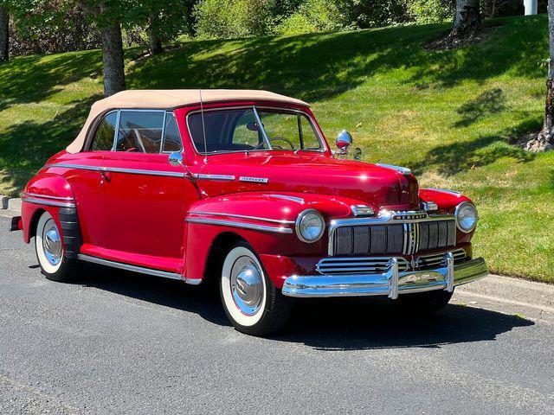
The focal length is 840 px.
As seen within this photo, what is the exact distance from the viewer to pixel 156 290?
8094 millimetres

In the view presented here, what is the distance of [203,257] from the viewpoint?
262 inches

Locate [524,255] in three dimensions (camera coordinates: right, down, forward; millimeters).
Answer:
(2544, 495, 8633)

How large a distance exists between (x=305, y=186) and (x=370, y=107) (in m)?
10.2

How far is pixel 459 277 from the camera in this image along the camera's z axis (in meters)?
6.47

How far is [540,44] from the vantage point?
16.8 m

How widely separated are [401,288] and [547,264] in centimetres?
289

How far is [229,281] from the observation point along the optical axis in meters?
6.59

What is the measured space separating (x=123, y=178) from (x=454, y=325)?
3.20 metres

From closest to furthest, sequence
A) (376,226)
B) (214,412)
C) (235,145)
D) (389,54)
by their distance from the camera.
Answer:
(214,412) < (376,226) < (235,145) < (389,54)

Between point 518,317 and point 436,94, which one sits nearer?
point 518,317

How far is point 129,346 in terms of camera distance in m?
6.11

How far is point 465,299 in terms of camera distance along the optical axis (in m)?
7.70

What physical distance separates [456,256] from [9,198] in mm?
9872

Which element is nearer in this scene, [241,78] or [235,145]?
[235,145]

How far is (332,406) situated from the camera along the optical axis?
15.8 ft

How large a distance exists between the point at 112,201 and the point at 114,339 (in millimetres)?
1798

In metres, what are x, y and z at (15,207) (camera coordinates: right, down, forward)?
(-4.35, -0.01, 13.93)

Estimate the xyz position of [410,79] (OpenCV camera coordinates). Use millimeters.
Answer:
(2736, -2612, 17156)

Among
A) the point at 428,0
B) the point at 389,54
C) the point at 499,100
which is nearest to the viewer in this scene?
the point at 499,100

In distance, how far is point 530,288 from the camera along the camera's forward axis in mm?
7801

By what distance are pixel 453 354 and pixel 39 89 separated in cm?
2090

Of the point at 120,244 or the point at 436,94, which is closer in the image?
the point at 120,244
